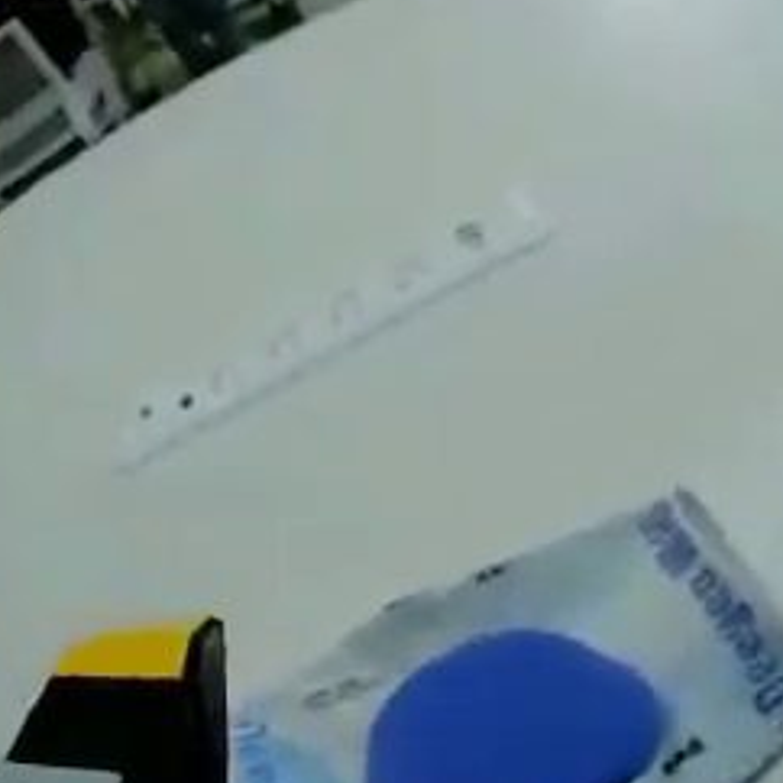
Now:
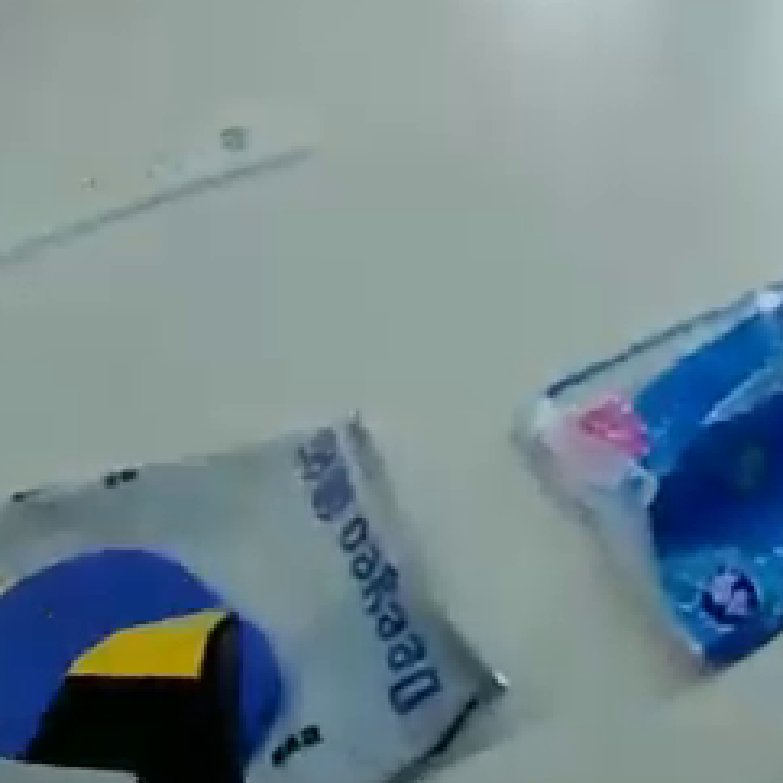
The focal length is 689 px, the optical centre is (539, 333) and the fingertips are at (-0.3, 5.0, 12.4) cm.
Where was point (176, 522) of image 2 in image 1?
[548, 600]
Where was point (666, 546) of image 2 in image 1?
out of view
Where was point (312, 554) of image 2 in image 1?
[671, 605]
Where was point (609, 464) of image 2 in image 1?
out of view
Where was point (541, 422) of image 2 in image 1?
out of view
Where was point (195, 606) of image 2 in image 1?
[577, 664]
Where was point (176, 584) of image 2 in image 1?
[560, 650]
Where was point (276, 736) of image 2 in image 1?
[664, 751]
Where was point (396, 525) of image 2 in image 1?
[741, 570]
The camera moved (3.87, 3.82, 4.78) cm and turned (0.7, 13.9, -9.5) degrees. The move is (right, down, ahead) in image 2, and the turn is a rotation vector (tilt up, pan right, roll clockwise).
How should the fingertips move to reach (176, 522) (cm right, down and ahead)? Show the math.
In image 1: (548, 600)
Lens distortion: too large to triangulate
Depth by eye ≈ 18.1 cm
Right of the camera ≈ -10.9 cm
Down from the camera ≈ 5.7 cm
Offset = (right, down, depth) − fingertips = (-10.9, 5.7, 18.1) − (-0.3, 5.0, 12.4) = (-10.6, 0.7, 5.7) cm
Between the fingers? no
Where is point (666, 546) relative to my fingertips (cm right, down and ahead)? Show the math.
In image 1: out of view, so can't triangulate
Depth by eye ≈ 19.1 cm
Right of the camera ≈ 3.7 cm
Down from the camera ≈ 6.2 cm
Offset = (right, down, depth) − fingertips = (3.7, 6.2, 19.1) − (-0.3, 5.0, 12.4) = (4.0, 1.2, 6.7) cm
Between the fingers? no
